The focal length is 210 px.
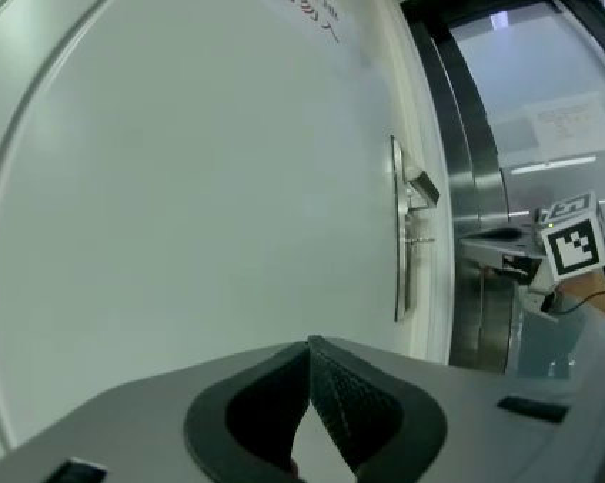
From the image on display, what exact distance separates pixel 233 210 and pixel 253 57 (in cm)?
15.5

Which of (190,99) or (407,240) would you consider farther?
(407,240)

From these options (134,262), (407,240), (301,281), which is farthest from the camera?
(407,240)

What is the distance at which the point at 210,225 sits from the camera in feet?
0.46

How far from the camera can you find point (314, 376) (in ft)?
0.32

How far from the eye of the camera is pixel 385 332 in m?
0.30

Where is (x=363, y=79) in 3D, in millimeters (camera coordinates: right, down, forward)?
(108, -291, 320)

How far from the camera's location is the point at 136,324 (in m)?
0.10

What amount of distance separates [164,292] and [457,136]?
38.21 inches

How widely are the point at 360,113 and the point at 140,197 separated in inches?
12.40

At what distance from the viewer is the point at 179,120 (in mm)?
123

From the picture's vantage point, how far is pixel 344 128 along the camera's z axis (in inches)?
10.25

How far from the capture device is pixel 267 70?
17.7cm

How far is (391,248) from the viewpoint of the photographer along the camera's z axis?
33.0cm

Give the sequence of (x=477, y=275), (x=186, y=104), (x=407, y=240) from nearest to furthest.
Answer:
(x=186, y=104)
(x=407, y=240)
(x=477, y=275)

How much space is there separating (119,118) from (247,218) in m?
0.11

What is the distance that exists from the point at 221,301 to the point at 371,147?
30.3 cm

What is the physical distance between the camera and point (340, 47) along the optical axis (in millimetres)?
280

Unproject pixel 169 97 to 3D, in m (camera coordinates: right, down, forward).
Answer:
(-0.092, -0.099, 0.117)

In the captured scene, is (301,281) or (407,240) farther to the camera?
(407,240)

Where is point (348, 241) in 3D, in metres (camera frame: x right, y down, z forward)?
(0.054, 0.000, 0.247)

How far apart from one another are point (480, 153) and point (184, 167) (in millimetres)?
968

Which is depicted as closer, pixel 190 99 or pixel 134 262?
pixel 134 262
